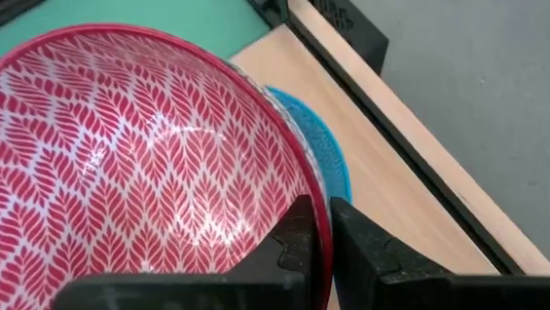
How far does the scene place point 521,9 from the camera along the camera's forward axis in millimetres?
1157

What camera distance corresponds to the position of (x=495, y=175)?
3.255 feet

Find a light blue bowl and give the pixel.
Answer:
[319, 147]

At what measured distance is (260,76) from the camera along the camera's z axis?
244 mm

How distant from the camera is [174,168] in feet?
0.44

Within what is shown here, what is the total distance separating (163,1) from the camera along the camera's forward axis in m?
0.33

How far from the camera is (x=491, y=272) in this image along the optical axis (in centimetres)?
18.7

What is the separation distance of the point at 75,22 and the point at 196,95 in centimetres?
29.6

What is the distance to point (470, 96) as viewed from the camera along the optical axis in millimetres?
1082

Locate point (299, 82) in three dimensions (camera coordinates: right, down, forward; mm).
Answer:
(19, -57, 244)

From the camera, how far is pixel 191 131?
0.13 m

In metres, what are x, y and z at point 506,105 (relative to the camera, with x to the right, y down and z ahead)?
(0.819, -0.174, 1.054)

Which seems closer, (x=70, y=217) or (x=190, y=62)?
(x=190, y=62)

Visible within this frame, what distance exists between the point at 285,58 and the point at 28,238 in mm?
191

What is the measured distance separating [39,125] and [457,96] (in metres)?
1.24

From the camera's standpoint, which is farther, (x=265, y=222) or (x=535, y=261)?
(x=535, y=261)

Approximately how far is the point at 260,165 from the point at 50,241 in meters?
0.09

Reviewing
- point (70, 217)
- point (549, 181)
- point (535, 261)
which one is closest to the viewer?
point (70, 217)
